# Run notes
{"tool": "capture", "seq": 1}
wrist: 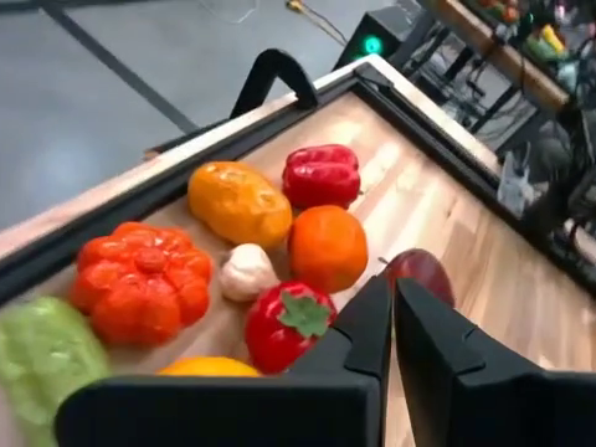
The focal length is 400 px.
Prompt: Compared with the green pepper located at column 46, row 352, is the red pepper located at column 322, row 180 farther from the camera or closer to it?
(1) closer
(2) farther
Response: (2)

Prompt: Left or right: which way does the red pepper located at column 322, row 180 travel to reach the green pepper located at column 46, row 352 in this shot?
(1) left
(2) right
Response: (1)

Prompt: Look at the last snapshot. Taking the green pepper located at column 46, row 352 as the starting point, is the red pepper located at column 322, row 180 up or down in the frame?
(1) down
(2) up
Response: (2)

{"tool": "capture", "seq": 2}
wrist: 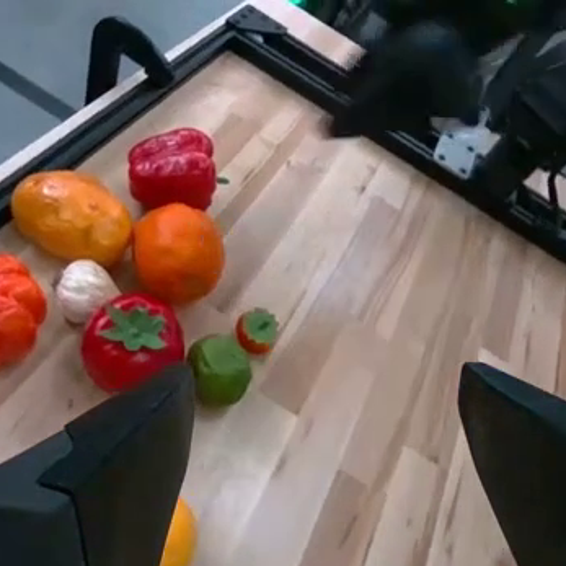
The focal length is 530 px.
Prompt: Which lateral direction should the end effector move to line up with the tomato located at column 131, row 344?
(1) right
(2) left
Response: (2)

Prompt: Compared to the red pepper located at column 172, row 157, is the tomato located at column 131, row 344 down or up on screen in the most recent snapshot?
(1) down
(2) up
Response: (1)

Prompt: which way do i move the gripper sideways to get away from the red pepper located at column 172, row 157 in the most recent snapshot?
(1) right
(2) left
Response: (1)

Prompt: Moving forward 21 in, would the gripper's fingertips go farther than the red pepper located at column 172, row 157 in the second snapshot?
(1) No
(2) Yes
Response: (2)

